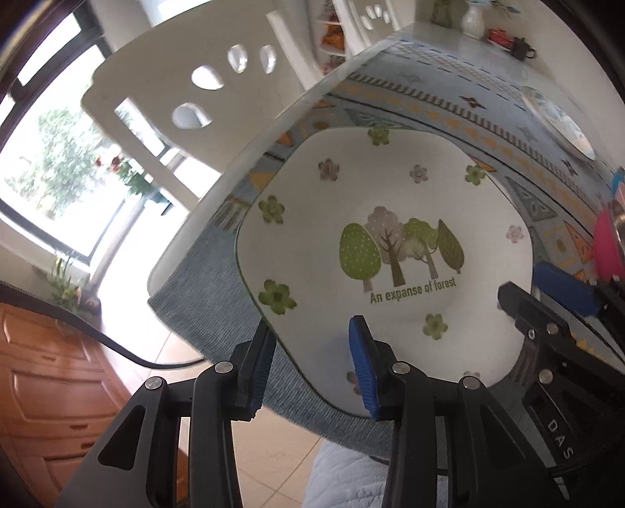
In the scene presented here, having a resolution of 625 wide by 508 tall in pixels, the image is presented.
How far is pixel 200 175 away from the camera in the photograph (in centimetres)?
28.4

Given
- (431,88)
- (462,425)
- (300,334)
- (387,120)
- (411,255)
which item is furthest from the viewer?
(431,88)

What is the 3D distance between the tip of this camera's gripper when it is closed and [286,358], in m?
0.036

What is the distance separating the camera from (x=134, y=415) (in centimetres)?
4.8

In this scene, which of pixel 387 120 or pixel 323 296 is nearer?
pixel 323 296

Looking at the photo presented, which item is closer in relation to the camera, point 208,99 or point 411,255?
point 411,255

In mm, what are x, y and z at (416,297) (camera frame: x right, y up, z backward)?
(63, -23, -131)

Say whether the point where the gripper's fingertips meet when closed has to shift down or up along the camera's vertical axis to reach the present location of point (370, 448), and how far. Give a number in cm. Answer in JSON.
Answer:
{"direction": "down", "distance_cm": 8.7}

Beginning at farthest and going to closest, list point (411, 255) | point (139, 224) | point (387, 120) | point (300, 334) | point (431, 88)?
1. point (139, 224)
2. point (431, 88)
3. point (387, 120)
4. point (411, 255)
5. point (300, 334)

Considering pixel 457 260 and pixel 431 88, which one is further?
pixel 431 88

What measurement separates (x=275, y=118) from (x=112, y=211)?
156.5cm

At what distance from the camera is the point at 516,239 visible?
0.389ft

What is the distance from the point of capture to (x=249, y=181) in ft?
0.675

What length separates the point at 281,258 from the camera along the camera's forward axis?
0.411 ft

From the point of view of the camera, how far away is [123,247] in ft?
3.814

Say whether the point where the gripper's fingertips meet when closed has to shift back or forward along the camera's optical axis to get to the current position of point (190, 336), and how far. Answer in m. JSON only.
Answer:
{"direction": "forward", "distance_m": 0.025}

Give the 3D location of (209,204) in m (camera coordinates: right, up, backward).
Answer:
(-0.093, 0.051, -0.203)

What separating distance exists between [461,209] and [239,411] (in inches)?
6.64

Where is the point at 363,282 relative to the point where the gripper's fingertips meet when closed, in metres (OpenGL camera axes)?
(0.031, 0.022, -0.005)

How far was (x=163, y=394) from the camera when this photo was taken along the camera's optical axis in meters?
0.060

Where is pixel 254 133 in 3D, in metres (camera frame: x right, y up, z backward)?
(-0.083, 0.188, -0.315)

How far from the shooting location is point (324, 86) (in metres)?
0.259

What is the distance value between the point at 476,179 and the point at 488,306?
0.288 ft

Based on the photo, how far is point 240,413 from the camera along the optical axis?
0.064 metres

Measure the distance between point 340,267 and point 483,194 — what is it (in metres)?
0.116

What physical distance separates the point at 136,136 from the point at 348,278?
0.258 metres

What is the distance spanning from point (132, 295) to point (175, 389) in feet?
4.420
